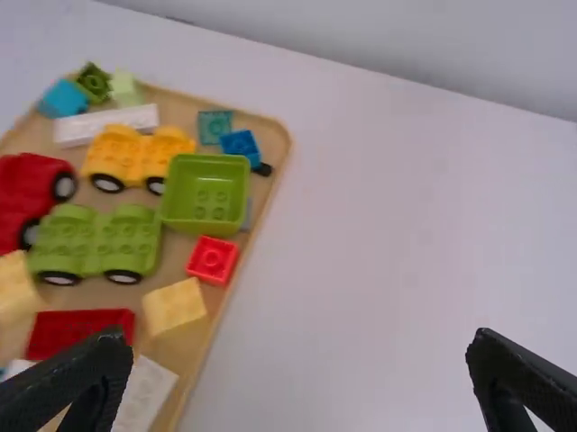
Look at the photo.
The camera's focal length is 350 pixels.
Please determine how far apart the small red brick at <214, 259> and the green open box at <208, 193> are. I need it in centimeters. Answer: approx. 6.1 centimetres
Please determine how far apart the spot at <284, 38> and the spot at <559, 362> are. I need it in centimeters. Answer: approx. 44.7 centimetres
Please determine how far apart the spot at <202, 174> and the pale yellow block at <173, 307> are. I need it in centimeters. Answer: approx. 11.6 centimetres
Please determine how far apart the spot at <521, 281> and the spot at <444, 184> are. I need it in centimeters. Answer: approx. 11.1 centimetres
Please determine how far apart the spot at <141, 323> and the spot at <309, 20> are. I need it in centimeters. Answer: approx. 37.9 centimetres
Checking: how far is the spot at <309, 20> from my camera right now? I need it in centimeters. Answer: approx. 42.0 centimetres
